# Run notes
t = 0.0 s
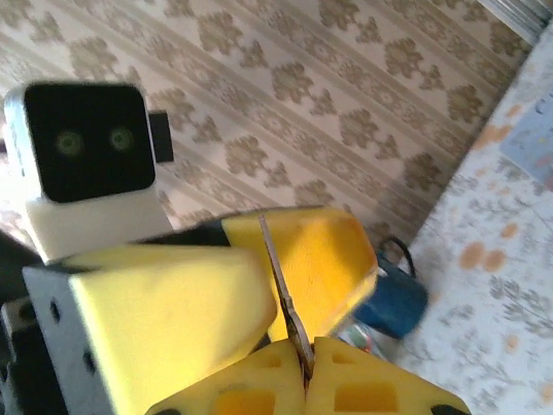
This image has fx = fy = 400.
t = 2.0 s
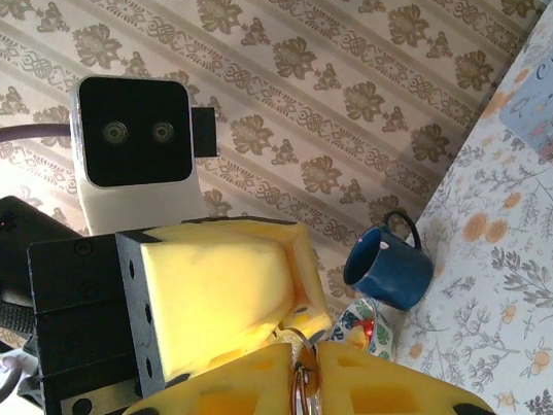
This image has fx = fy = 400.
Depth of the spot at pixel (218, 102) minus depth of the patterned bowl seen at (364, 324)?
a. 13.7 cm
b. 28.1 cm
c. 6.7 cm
a
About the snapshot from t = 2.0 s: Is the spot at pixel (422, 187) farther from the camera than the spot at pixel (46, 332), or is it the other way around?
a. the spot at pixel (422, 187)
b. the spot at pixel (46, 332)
a
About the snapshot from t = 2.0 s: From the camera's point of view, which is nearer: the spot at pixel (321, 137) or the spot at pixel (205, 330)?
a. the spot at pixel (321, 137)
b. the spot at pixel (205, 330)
b
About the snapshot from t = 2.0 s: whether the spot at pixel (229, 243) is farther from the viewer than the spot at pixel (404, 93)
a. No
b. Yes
a
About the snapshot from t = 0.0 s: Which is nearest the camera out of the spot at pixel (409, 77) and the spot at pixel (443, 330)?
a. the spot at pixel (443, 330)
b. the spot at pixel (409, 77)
a
